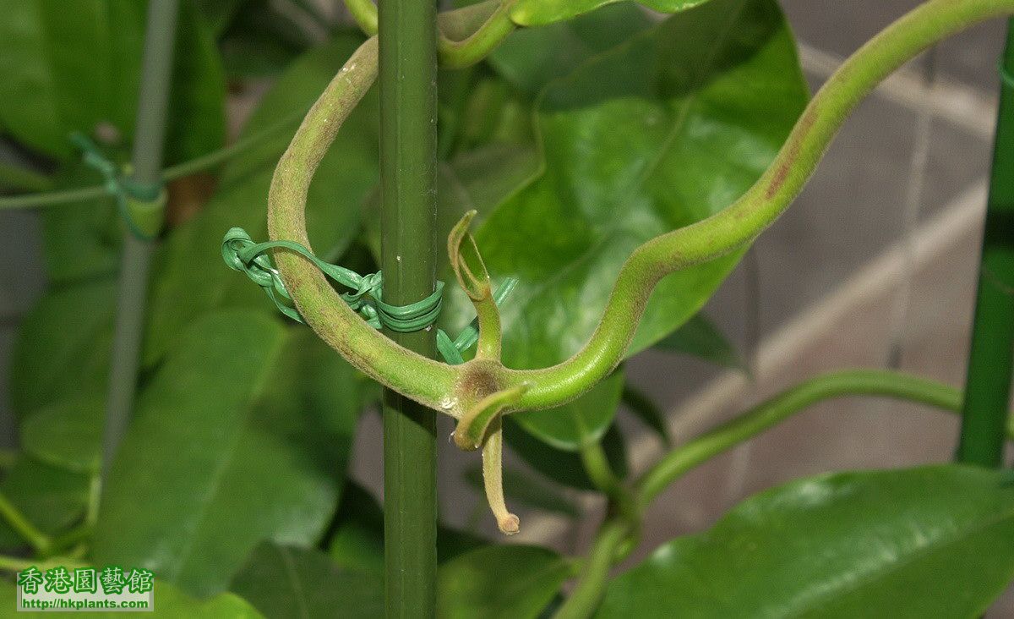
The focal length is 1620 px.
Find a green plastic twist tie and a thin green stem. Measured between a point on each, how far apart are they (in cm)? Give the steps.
Green plastic twist tie: at (358, 298), depth ≈ 27.9 cm
Thin green stem: at (787, 409), depth ≈ 42.5 cm
Gap across the image ≈ 10.3 cm
Depth gap = 42.5 - 27.9 = 14.6 cm
Straight-line distance = √(gap across the image² + depth gap²) = √(10.3² + 14.6²) = 17.9 cm
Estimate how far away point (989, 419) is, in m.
0.37
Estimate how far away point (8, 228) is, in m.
0.63
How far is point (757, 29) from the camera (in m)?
0.36
